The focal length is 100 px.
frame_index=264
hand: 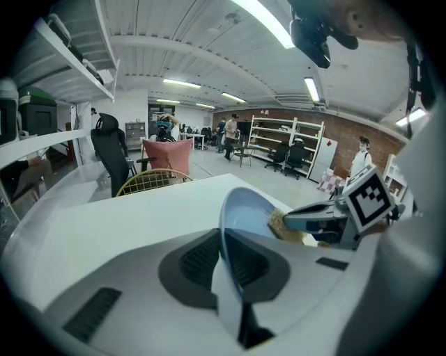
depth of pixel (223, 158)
13.1 feet.

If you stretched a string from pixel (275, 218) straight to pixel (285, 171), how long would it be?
13.4 feet.

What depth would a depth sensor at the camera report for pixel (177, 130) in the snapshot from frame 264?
4.7 feet.

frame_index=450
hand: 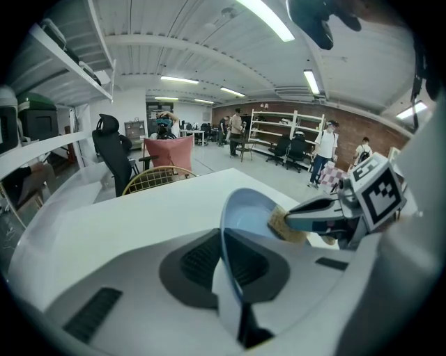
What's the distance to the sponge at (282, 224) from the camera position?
0.6 feet.

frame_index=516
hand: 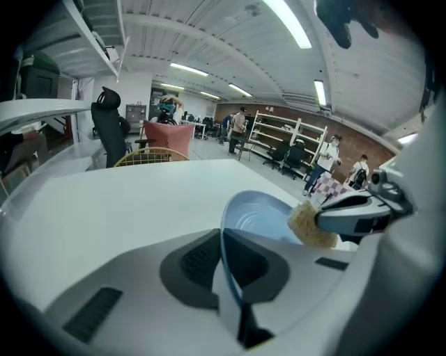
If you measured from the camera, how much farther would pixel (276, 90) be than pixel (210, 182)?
8.1 feet.

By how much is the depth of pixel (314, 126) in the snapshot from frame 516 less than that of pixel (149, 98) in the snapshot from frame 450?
3.8 feet.

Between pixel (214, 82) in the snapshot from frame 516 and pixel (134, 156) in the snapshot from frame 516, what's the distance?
17.2 feet.

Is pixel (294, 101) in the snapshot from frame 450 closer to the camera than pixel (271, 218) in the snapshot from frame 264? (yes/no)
No.

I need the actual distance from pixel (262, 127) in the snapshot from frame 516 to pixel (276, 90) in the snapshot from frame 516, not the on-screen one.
5.8 feet.

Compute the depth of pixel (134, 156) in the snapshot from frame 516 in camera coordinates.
1.6 feet.

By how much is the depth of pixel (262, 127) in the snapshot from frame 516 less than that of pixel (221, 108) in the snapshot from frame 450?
4.2 feet.

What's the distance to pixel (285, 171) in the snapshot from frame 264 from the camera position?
11.8 feet.

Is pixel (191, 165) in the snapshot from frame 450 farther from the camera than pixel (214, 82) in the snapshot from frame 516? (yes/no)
No.

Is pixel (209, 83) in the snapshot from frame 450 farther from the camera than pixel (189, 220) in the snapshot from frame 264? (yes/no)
Yes.

